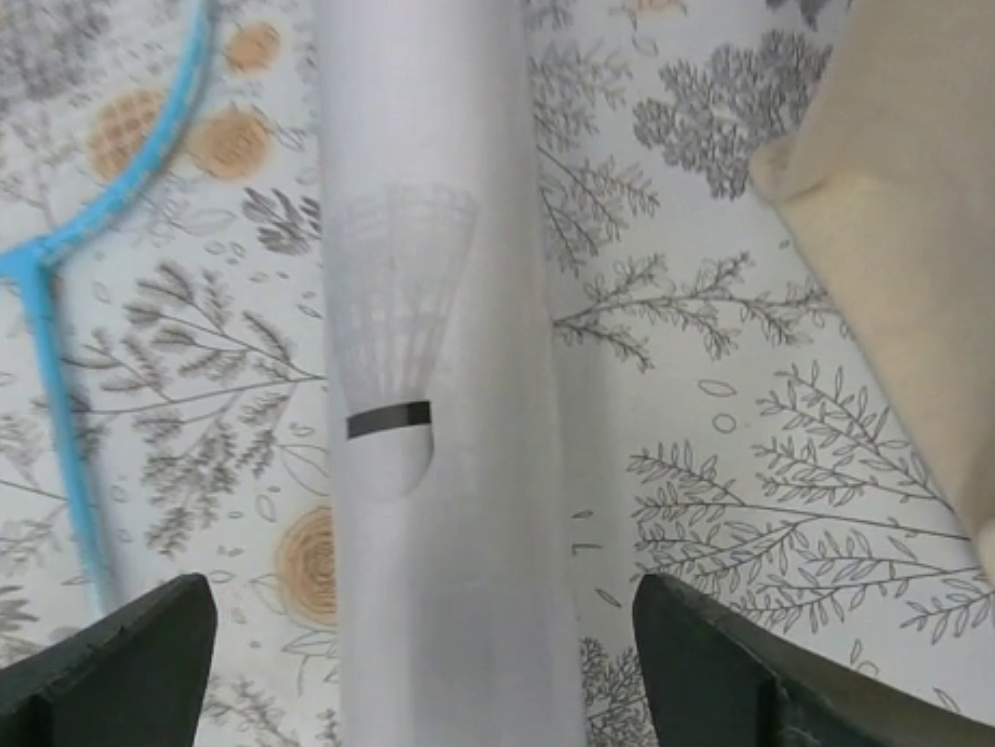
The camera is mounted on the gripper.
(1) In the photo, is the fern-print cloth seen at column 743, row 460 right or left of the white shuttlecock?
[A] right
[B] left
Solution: [A]
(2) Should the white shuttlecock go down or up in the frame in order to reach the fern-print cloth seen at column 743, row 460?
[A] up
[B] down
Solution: [B]
